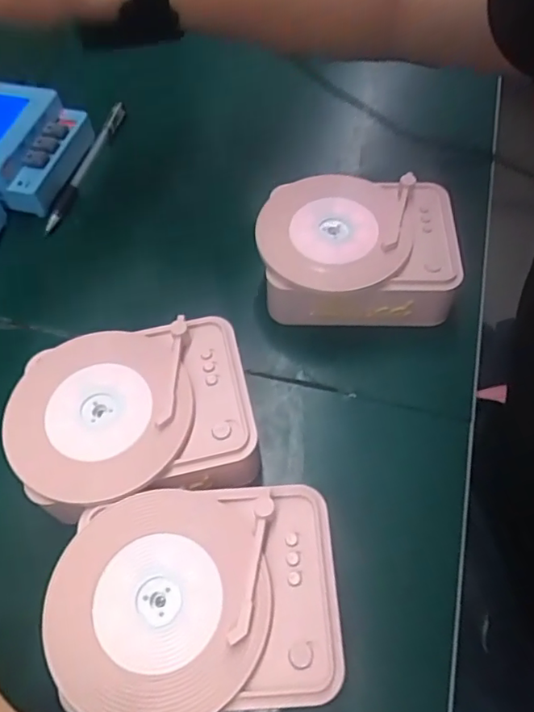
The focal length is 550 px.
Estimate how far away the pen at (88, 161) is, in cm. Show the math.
Edge pixels: (123, 105), (45, 235)
Physical size parallel to the image plane ≈ 13.1 cm
Size in pixels = √((123 - 45)² + (235 - 105)²) = 152 px
Distance from the camera = focal length × physical size / size in pixels = 550 × 13.1 / 152 = 47.4 cm
